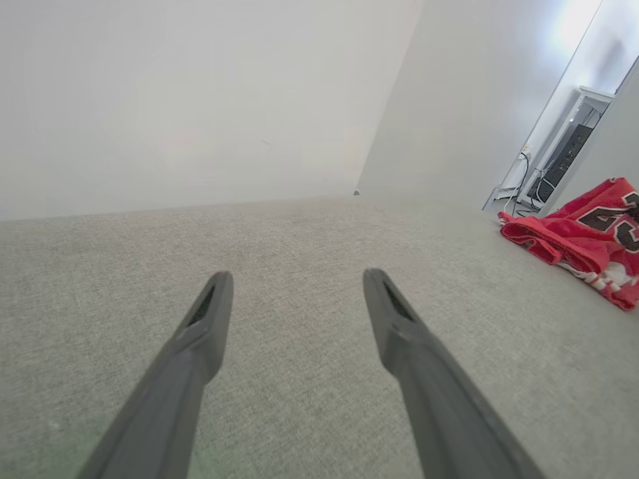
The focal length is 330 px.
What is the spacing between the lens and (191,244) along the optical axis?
239 mm

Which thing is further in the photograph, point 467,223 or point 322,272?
point 467,223

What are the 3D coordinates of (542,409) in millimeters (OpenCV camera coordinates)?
(129, 99, 196)

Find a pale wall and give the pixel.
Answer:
(142, 100)

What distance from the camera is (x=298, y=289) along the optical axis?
221mm

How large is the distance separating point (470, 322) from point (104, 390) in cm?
22.6

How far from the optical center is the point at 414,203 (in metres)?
0.457

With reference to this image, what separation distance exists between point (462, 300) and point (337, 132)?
41.5 centimetres

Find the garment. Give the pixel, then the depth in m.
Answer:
(595,243), 0.413 m

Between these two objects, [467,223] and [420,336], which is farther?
[467,223]

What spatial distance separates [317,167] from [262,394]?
1.656 ft

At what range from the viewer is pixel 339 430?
14.8 cm

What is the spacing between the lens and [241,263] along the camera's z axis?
23.2cm

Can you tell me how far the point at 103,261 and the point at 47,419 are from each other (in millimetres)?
103

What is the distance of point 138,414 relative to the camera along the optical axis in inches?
2.39

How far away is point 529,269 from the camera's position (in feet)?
1.204

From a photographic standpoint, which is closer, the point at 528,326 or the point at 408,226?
the point at 528,326

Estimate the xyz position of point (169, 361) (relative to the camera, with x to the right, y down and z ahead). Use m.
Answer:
(-0.034, 0.027, 0.073)

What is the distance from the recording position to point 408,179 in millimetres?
969
